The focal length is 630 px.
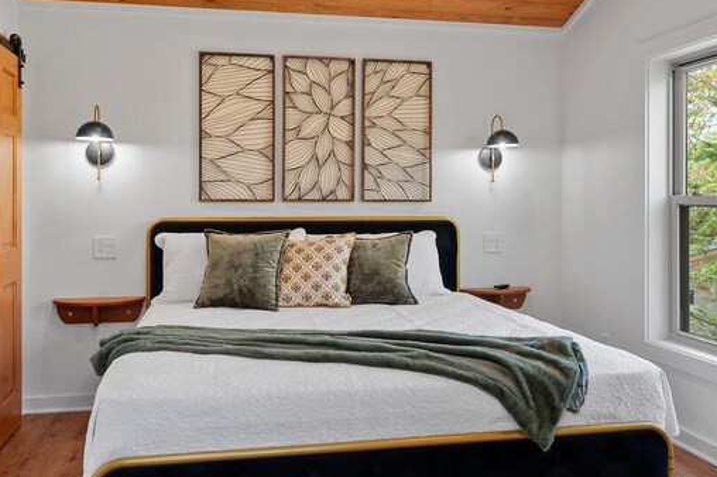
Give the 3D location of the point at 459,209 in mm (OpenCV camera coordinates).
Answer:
(685, -197, 4320)

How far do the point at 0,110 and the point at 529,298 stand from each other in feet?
11.3

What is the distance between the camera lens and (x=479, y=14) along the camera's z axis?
13.8 feet

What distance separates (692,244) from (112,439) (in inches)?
121

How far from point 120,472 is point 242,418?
378 millimetres

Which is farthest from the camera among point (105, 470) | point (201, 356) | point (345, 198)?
point (345, 198)

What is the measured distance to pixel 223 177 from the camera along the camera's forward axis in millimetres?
3975

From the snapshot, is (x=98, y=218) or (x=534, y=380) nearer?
(x=534, y=380)

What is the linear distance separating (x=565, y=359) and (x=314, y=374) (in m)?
0.88

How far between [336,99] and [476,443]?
2622 mm

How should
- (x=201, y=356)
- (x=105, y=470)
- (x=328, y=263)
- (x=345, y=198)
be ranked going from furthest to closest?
1. (x=345, y=198)
2. (x=328, y=263)
3. (x=201, y=356)
4. (x=105, y=470)

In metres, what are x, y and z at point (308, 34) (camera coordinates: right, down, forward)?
(-0.32, -1.31, 4.07)

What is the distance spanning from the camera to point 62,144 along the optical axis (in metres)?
3.78

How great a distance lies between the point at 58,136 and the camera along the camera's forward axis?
3769 millimetres

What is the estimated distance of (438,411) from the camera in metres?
2.07

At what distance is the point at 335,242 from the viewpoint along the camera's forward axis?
3561 millimetres

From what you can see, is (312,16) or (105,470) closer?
(105,470)

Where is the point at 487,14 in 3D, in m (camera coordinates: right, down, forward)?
(0.85, -1.48, 4.20)

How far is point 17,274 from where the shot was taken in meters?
3.59

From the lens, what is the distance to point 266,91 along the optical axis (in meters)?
4.01

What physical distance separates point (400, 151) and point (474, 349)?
2.18 metres

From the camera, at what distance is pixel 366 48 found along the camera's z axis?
164 inches

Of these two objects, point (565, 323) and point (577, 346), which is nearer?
point (577, 346)
